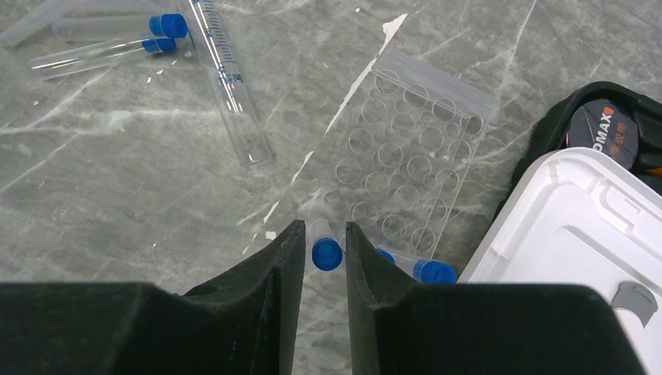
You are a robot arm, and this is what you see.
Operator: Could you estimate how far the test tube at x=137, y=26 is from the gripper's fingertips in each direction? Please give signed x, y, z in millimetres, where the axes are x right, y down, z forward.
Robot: (-119, -118, 60)
